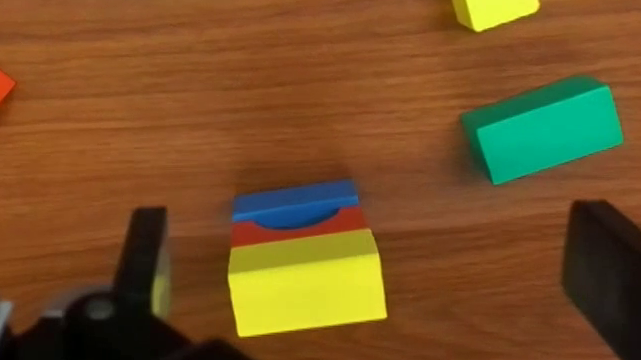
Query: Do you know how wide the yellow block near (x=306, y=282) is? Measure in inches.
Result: 1.4 inches
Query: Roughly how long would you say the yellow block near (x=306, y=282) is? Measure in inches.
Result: 2.3 inches
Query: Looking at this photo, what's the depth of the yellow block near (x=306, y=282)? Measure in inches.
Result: 11.2 inches
